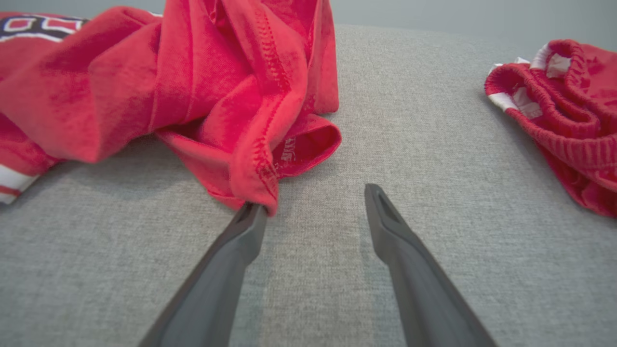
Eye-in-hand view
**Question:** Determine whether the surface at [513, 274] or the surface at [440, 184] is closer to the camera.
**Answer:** Depth-wise, of the surface at [513, 274] and the surface at [440, 184], the nearer is the surface at [513, 274].

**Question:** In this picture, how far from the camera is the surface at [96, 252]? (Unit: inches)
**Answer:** In camera coordinates, the surface at [96, 252] has a depth of 4 in.

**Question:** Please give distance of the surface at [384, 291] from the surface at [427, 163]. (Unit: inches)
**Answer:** Taking depth into account, the surface at [384, 291] and the surface at [427, 163] are 3 in apart.

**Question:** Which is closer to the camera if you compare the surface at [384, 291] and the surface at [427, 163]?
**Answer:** Comparing how far the surface at [384, 291] and the surface at [427, 163] are from the camera, the nearer is the surface at [384, 291].

